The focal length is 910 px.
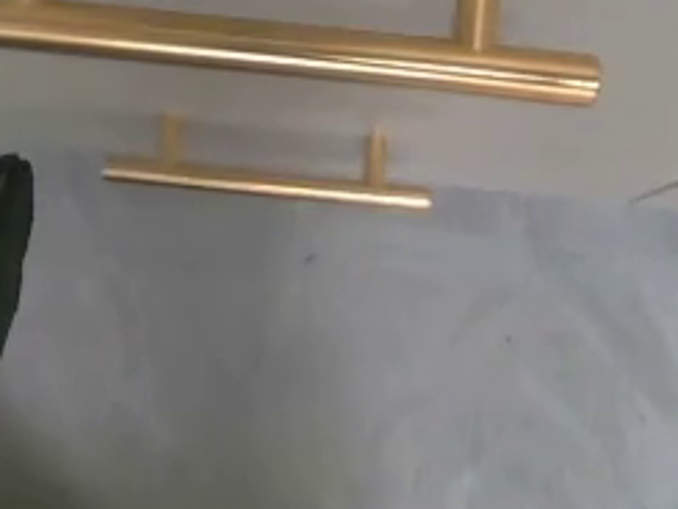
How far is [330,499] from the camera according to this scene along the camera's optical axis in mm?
604

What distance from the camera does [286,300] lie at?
0.607 metres

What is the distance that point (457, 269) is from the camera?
610mm

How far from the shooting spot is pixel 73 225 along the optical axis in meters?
0.600

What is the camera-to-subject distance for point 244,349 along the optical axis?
60.6cm

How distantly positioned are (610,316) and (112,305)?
1.089 feet

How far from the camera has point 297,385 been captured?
608 mm

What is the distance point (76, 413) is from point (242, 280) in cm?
14.1

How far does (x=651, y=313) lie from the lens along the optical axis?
615mm

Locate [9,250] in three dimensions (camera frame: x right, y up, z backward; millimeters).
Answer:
(-46, 1, -124)

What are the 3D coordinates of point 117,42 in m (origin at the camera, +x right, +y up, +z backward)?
(-0.051, 0.049, -0.206)

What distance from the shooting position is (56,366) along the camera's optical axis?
0.602 metres

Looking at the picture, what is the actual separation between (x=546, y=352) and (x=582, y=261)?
0.215ft

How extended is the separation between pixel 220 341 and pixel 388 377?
0.376 ft

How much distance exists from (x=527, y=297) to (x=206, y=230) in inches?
8.60

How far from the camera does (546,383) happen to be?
613mm

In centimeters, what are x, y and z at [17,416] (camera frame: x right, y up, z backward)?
(-21.4, -10.8, -60.3)

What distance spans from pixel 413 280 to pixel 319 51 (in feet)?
1.334
